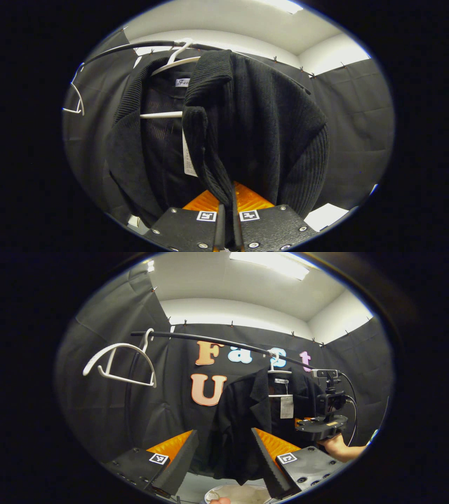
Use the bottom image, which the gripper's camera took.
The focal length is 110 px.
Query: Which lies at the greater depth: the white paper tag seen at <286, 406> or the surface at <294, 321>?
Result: I think the surface at <294, 321>.
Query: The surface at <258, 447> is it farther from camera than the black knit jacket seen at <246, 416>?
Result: No
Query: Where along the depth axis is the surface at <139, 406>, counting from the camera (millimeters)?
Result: Its depth is about 638 mm.
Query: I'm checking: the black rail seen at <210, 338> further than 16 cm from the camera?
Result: Yes
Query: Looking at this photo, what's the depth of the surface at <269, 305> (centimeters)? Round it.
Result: That's 167 cm.
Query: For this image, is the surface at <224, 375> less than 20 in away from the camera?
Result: No
